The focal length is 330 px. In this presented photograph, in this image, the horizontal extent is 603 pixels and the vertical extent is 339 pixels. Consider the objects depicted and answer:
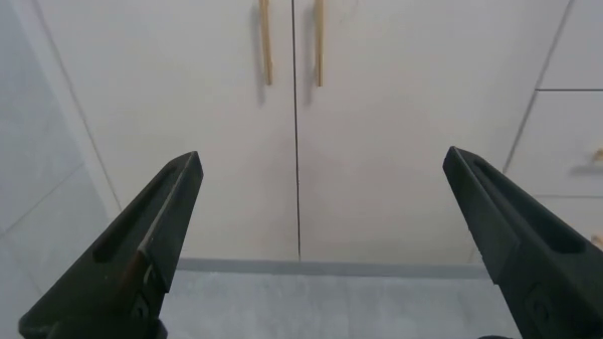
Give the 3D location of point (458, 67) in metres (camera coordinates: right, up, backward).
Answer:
(0.262, 0.170, -0.543)

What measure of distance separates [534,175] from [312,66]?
510 mm

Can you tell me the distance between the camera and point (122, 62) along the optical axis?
0.550 meters

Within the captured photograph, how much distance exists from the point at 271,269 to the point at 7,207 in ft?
1.982

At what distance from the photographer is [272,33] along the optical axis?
52.0 cm

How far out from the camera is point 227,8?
50.0 cm

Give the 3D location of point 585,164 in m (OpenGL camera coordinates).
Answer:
(0.573, 0.010, -0.649)

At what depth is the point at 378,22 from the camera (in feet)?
1.665

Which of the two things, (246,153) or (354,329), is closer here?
(246,153)

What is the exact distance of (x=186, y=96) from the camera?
1.909 feet

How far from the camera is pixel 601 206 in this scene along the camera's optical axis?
2.327ft

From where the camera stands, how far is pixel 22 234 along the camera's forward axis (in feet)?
1.704

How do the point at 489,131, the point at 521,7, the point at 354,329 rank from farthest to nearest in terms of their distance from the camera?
1. the point at 354,329
2. the point at 489,131
3. the point at 521,7

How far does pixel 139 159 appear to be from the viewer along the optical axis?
25.88 inches

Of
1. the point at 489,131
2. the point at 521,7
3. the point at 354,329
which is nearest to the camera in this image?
the point at 521,7

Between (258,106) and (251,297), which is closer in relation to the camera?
(258,106)

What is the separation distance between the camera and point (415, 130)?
2.005 feet

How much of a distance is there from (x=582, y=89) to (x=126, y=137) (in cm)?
83.6

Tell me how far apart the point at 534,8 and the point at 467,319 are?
0.708 m

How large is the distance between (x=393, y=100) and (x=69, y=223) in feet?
2.154

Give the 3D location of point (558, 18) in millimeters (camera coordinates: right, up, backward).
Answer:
(395, 232, -498)

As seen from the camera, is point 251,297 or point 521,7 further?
point 251,297

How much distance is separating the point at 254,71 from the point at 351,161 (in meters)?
0.253
